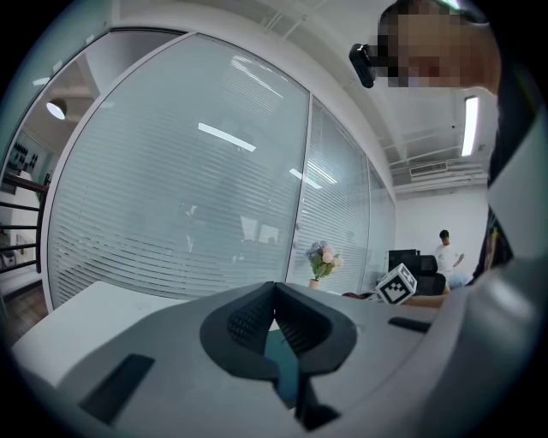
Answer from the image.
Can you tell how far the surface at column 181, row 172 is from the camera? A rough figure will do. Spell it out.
forty centimetres

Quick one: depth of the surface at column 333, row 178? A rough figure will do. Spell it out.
ninety-three centimetres

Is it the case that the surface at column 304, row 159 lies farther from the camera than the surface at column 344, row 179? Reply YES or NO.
NO

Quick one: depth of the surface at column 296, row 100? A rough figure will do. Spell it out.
seventy-eight centimetres

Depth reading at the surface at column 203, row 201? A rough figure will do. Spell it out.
forty-five centimetres

